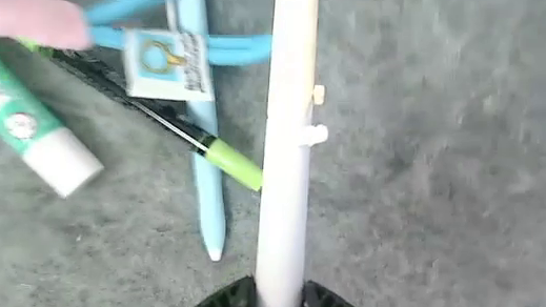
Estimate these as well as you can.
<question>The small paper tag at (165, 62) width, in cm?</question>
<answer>I'd put it at 3.1cm.</answer>
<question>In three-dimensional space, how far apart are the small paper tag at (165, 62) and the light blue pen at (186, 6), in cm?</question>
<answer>roughly 2.9cm</answer>
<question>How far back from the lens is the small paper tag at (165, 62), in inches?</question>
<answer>That's 6.9in.</answer>
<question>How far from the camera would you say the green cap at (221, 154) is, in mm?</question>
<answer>About 187mm.</answer>
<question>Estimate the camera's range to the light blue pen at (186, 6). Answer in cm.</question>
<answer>Its depth is about 18.8cm.</answer>
